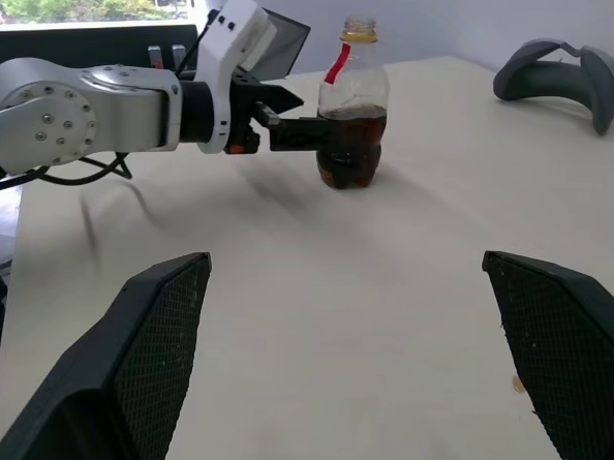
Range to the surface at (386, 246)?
13.0 inches

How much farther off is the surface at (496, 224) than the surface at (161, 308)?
11.1 inches

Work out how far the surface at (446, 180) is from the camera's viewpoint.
16.4 inches

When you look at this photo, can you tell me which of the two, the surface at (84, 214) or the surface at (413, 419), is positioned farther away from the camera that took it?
The surface at (84, 214)

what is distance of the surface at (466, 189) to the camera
15.9 inches

